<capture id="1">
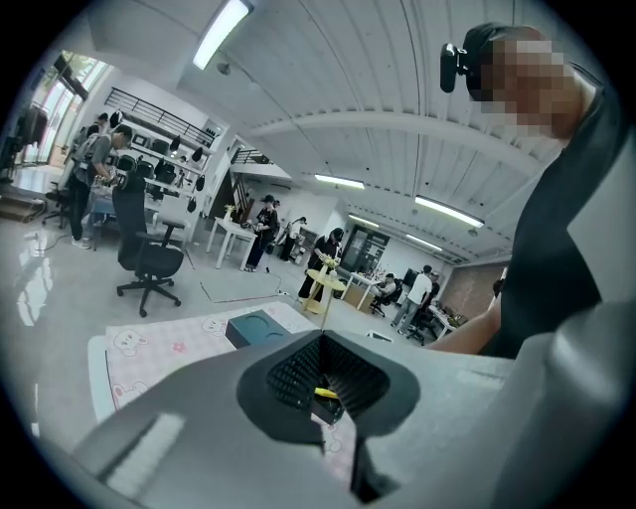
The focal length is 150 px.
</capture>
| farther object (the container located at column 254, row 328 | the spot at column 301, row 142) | spot at column 301, row 142 |
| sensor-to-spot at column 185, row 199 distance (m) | 1.90 |
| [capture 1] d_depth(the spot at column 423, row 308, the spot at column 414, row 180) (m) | 0.93 |
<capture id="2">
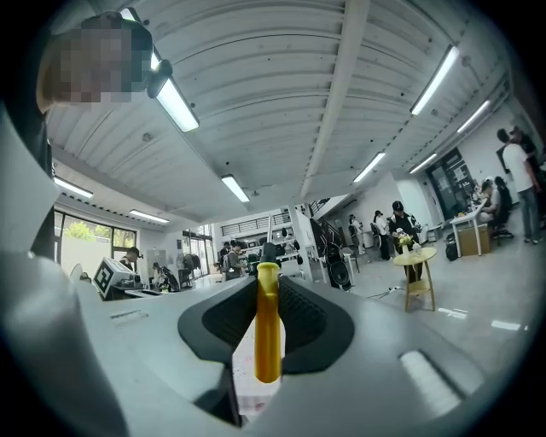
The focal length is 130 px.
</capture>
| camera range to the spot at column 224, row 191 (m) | 3.05 |
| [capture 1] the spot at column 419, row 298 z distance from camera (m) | 2.96 |
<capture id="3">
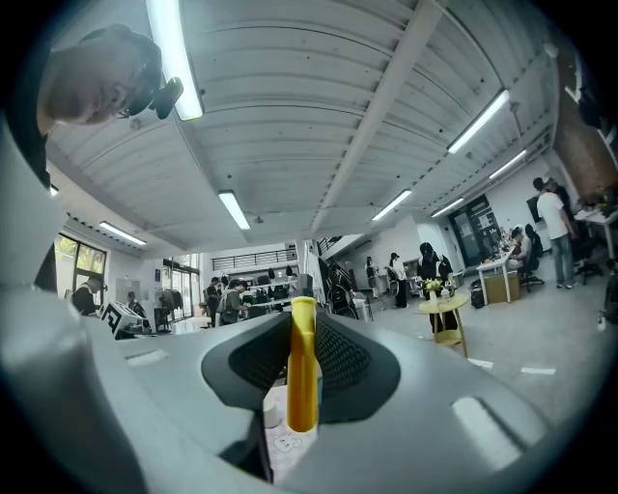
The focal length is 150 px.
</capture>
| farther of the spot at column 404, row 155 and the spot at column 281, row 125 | spot at column 404, row 155 |
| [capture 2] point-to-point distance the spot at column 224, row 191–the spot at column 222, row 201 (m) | 0.55 |
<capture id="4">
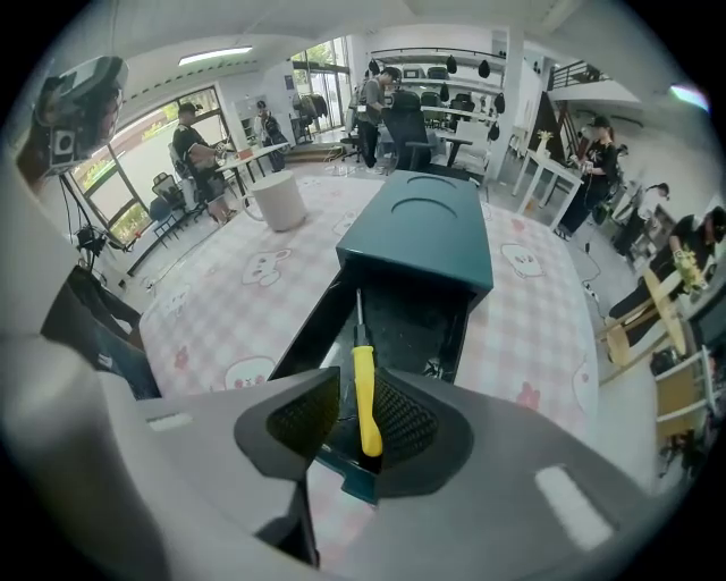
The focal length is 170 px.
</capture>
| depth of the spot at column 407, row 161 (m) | 1.22 |
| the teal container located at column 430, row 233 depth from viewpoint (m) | 0.17 |
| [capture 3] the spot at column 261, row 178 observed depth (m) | 2.00 |
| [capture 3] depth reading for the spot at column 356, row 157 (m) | 1.70 |
